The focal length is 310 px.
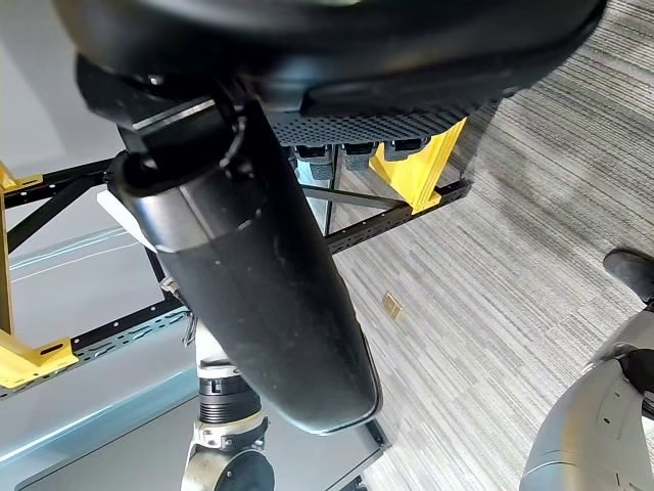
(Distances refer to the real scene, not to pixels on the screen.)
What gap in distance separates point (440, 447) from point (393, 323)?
22.88 inches

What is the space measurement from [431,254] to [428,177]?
0.391 meters

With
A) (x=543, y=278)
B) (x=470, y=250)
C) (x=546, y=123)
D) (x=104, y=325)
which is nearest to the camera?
(x=104, y=325)

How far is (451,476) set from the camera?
53.70 inches

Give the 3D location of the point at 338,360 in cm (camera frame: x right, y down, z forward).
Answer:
(0.3, 2.6, 7.6)

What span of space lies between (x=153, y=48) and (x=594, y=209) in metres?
0.811

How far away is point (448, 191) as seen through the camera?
2.622 feet

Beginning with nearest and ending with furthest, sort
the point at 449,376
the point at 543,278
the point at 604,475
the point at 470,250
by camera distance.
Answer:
the point at 604,475 → the point at 543,278 → the point at 470,250 → the point at 449,376

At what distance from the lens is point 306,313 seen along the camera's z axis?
2.64 inches

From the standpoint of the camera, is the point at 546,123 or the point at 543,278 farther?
the point at 543,278

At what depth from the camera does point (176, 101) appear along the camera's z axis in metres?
0.050

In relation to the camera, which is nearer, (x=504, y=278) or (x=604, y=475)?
(x=604, y=475)

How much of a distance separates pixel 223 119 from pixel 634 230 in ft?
2.622

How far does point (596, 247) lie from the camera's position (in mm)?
642

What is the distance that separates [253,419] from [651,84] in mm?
775

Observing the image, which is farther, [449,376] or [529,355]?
[449,376]

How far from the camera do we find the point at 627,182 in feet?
1.862

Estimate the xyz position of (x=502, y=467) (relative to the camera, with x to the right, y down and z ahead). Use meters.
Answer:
(0.607, 0.738, 1.068)

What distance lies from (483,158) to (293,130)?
2.748 feet

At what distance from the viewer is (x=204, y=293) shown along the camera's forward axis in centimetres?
6.1

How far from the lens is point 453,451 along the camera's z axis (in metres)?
1.285

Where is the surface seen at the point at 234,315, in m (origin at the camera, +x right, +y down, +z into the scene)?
(-0.019, 0.013, 0.064)

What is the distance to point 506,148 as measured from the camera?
0.727 m
